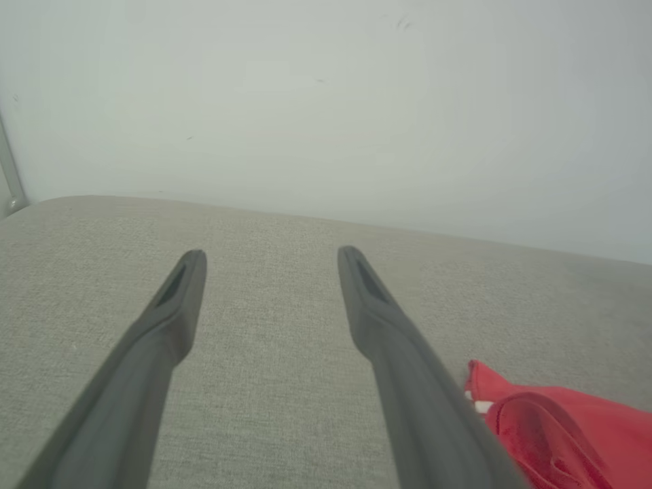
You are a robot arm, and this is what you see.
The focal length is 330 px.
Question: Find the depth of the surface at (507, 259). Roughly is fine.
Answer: ~0.45 m.

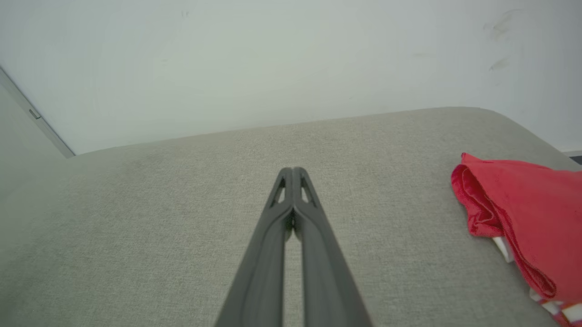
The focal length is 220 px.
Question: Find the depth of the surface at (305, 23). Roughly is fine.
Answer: ~0.52 m.

